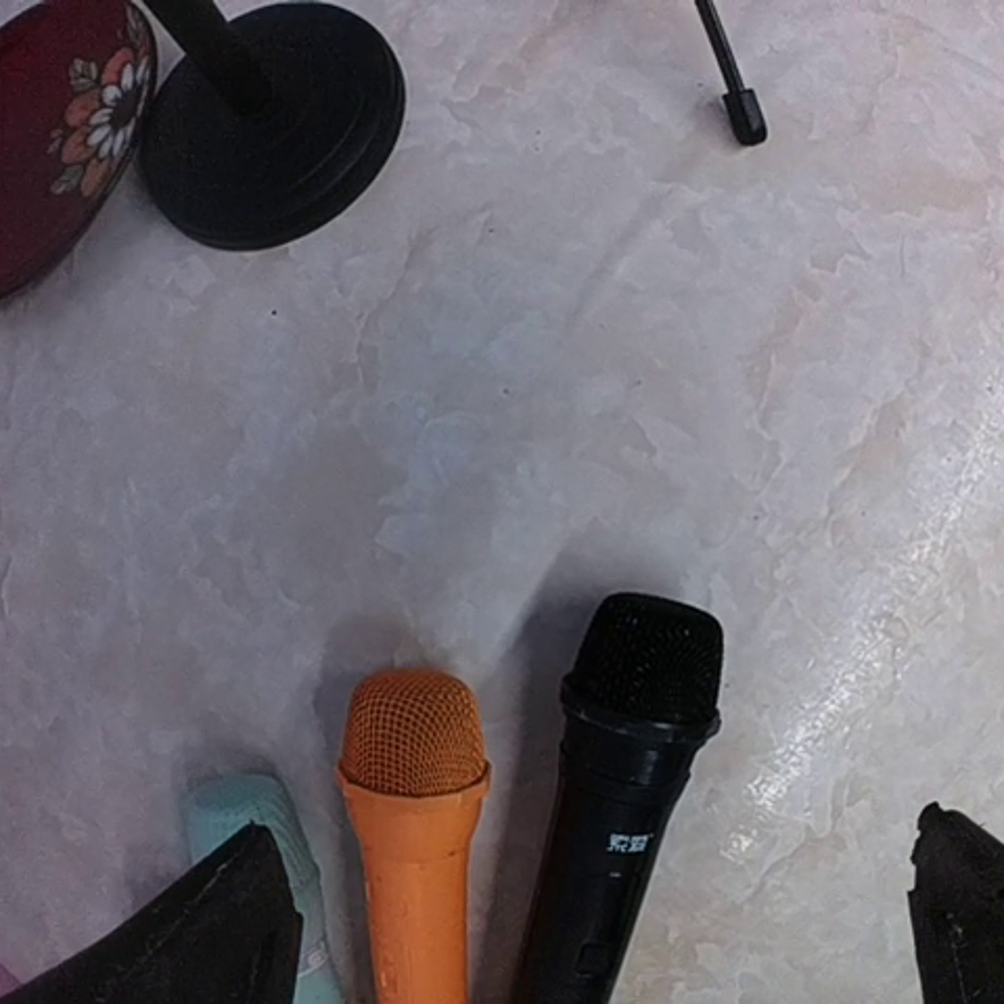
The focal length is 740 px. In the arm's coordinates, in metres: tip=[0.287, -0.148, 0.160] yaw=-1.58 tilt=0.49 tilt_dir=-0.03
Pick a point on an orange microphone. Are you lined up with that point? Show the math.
Orange microphone: at (415, 768)
Where the gripper would land: (595, 694)
Gap right in the image: about -0.053 m
Gap up in the image: about -0.022 m
Image right, in the arm's axes = (cos(yaw), sin(yaw)) = (cos(-1.58), sin(-1.58)) = (-0.009, -1.000)
Image up, in the arm's axes = (-sin(yaw), cos(yaw)) = (1.000, -0.009)
Move = gap right * image right + gap up * image up = -0.053 * (-0.009, -1.000) + (-0.022) * (1.000, -0.009) = (-0.022, 0.053) m
Goal = tip + move = (0.287, -0.148) + (-0.022, 0.053) = (0.265, -0.095) m
Length of the move = sqrt((-0.022)^2 + 0.053^2) = 0.057 m
Lined up (within 0.02 m)? 0.057 >= 0.02, so no
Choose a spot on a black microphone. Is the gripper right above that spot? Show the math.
Black microphone: at (643, 685)
Where the gripper would land: (595, 694)
Gap right in the image: about 0.014 m
Gap up in the image: about 0.002 m
Image right, in the arm's axes = (cos(yaw), sin(yaw)) = (cos(-1.58), sin(-1.58)) = (-0.009, -1.000)
Image up, in the arm's axes = (-sin(yaw), cos(yaw)) = (1.000, -0.009)
Move = gap right * image right + gap up * image up = 0.014 * (-0.009, -1.000) + 0.002 * (1.000, -0.009) = (0.002, -0.014) m
Goal = tip + move = (0.287, -0.148) + (0.002, -0.014) = (0.289, -0.162) m
Length of the move = sqrt(0.002^2 + (-0.014)^2) = 0.014 m
Lined up (within 0.02 m)? 0.014 < 0.02, so yes
